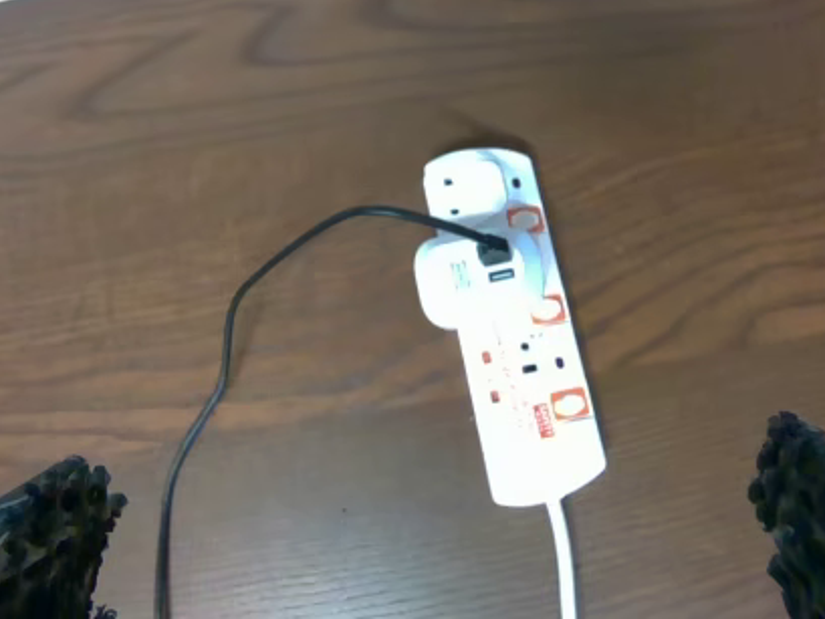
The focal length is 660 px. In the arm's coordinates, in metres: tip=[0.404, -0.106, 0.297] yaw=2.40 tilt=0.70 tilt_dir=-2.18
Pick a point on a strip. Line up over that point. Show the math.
Strip: at (517, 347)
Going straight down, the gripper lands at: (466, 446)
Gap right in the image: about 0.031 m
Gap up in the image: about 0.055 m
Image right, in the arm's axes = (cos(yaw), sin(yaw)) = (cos(2.40), sin(2.40)) = (-0.737, 0.675)
Image up, in the arm's axes = (-sin(yaw), cos(yaw)) = (-0.675, -0.737)
Move = gap right * image right + gap up * image up = 0.031 * (-0.737, 0.675) + 0.055 * (-0.675, -0.737) = (-0.060, -0.020) m
Target = tip + move = (0.404, -0.106) + (-0.060, -0.020) = (0.344, -0.126) m
Distance to move = sqrt((-0.060)^2 + (-0.020)^2) = 0.063 m
Lined up before the move (within 0.02 m)? 0.063 >= 0.02, so no
